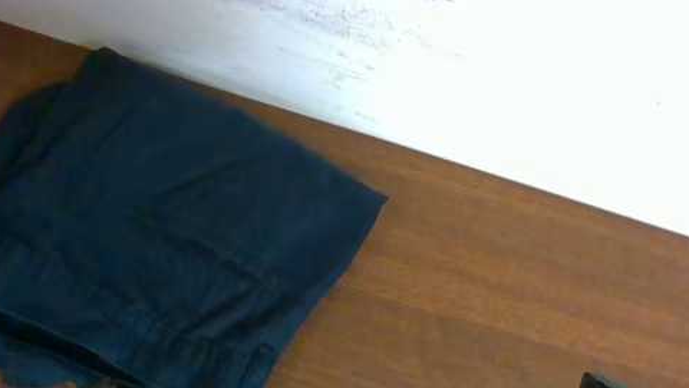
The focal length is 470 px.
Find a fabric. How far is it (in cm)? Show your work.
Location: (137, 247)
Opposite edges: (50, 385), (213, 101)
Apparent size = √((213 - 50)² + (385 - 101)²) = 327 px
Actual size ≈ 24.4 cm
Depth = focal length × actual size / apparent size = 470 × 24.4 / 327 = 35.1 cm
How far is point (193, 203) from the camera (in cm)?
35.3
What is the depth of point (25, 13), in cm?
40.9
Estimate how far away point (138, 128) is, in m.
0.368
